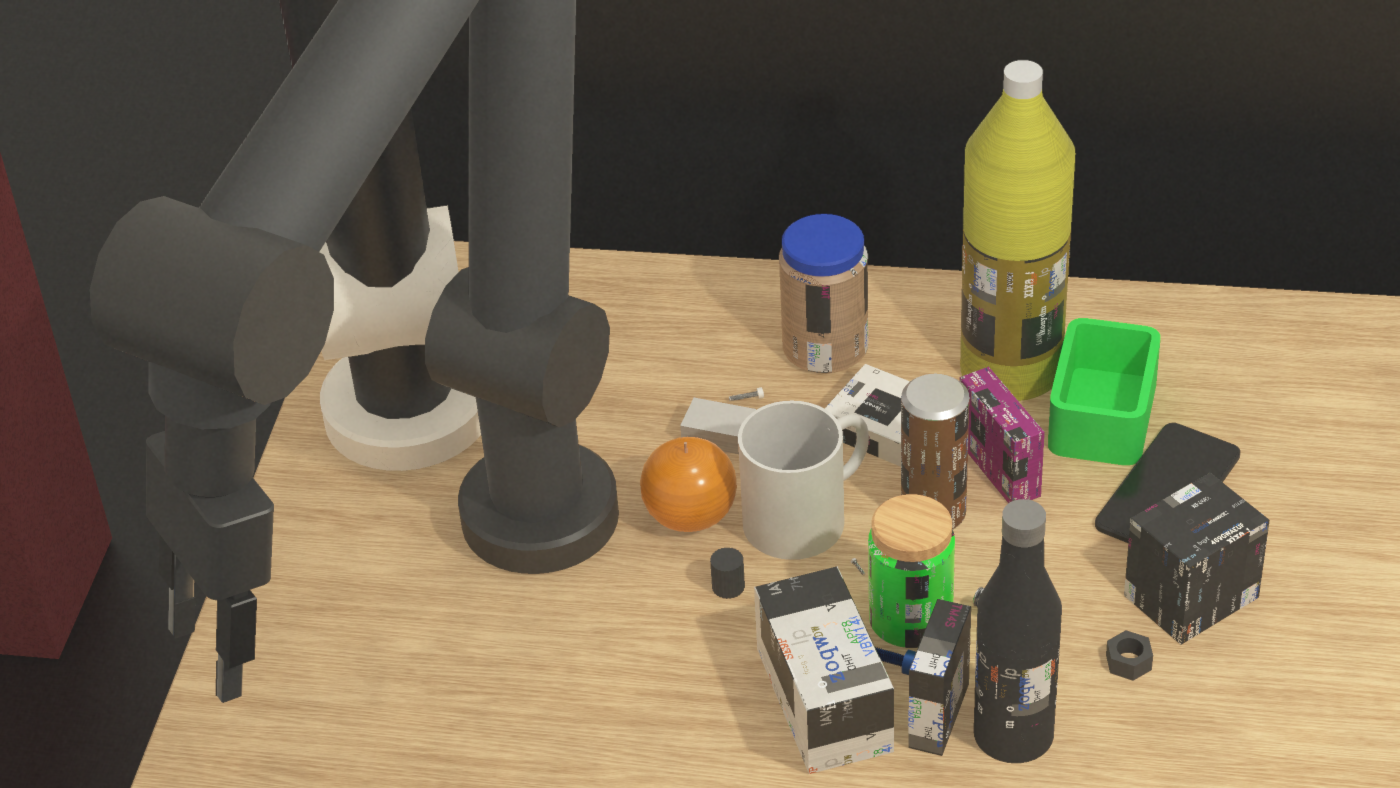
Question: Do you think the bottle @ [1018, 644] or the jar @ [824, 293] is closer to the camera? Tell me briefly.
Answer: The nearer one is the bottle.

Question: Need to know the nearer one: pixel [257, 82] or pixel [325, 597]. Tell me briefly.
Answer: Pixel [325, 597] is in front.

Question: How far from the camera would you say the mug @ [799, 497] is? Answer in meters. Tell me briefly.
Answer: 2.04 metres or so.

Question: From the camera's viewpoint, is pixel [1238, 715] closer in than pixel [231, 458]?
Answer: Nope

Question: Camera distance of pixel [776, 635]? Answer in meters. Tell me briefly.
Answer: About 1.93 metres.

